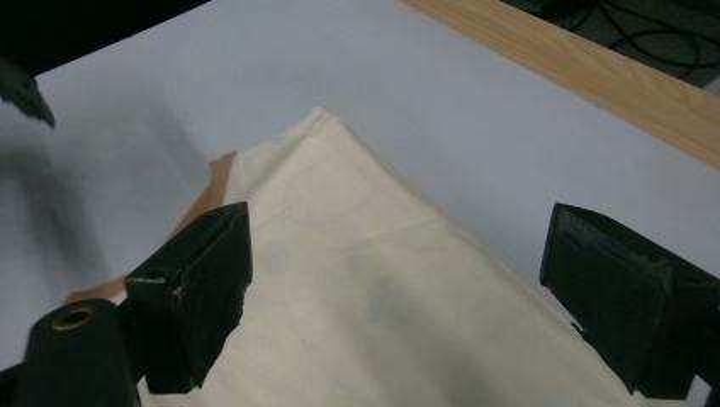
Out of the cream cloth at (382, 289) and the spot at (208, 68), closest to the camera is the cream cloth at (382, 289).
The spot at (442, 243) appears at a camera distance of 224 mm.
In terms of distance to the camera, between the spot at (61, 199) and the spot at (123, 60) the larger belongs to the spot at (123, 60).
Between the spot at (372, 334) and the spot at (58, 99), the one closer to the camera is the spot at (372, 334).
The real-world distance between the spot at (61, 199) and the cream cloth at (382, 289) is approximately 257 mm.
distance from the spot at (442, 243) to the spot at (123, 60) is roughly 377 mm
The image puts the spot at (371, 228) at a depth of 235 mm.
